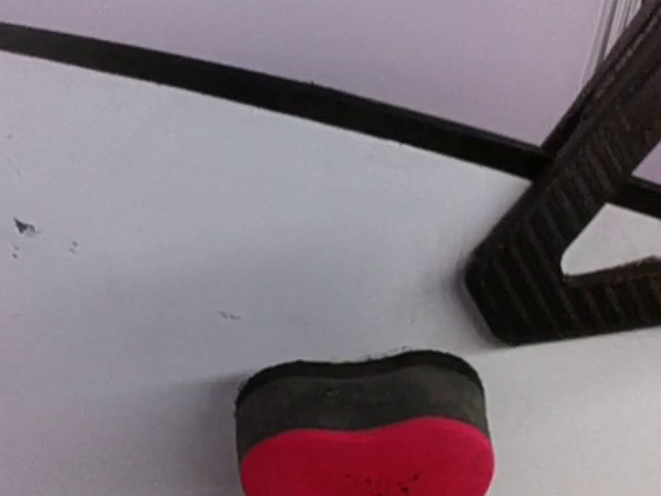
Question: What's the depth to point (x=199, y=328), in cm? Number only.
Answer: 10.0

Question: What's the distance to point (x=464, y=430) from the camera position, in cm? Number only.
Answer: 7.1

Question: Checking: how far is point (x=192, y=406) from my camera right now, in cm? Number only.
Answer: 10.3

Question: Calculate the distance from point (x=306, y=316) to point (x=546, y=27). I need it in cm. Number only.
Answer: 62.9

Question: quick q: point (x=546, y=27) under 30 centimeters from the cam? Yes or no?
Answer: no

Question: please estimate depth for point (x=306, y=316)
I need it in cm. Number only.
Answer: 9.7

